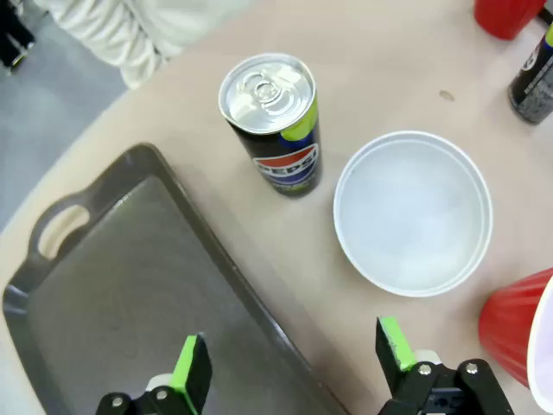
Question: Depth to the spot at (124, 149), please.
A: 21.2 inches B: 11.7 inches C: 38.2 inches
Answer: B

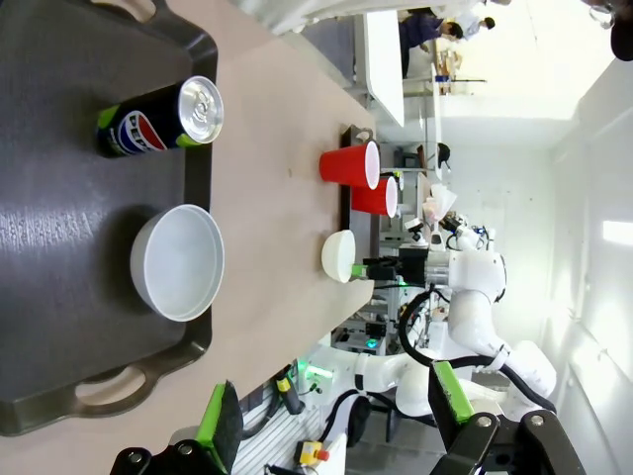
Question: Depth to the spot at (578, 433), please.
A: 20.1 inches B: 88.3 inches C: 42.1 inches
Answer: B

